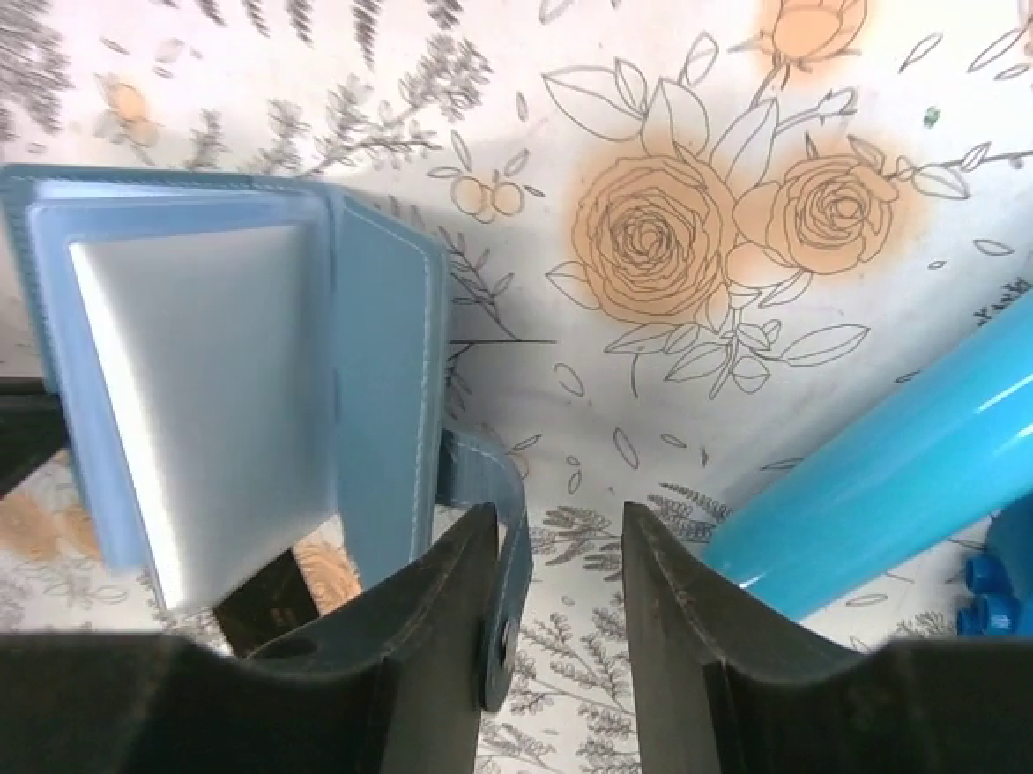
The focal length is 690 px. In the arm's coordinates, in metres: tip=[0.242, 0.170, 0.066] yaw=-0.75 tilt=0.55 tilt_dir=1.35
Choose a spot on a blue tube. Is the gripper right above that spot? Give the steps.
Blue tube: at (1028, 397)
Going straight down, the gripper lands at: (613, 436)
Error right in the picture ≈ 0.088 m
Error up in the picture ≈ 0.032 m
Picture right, in the arm's axes = (cos(yaw), sin(yaw)) = (cos(-0.75), sin(-0.75)) = (0.732, -0.682)
Picture up, in the arm's axes = (-sin(yaw), cos(yaw)) = (0.682, 0.732)
Move = error right * picture right + error up * picture up = 0.088 * (0.732, -0.682) + 0.032 * (0.682, 0.732) = (0.086, -0.037) m
Target = tip + move = (0.242, 0.170) + (0.086, -0.037) = (0.328, 0.133) m
Length of the move = sqrt(0.086^2 + (-0.037)^2) = 0.094 m
Lined up (within 0.02 m)? 0.094 >= 0.02, so no
